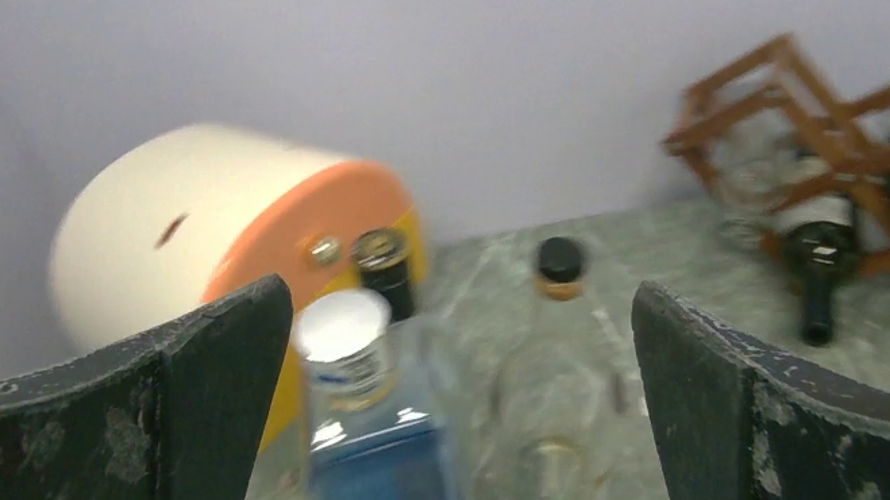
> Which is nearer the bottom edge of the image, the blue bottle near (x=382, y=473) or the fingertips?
The blue bottle near (x=382, y=473)
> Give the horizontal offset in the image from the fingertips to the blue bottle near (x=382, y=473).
Left by 1.3 inches
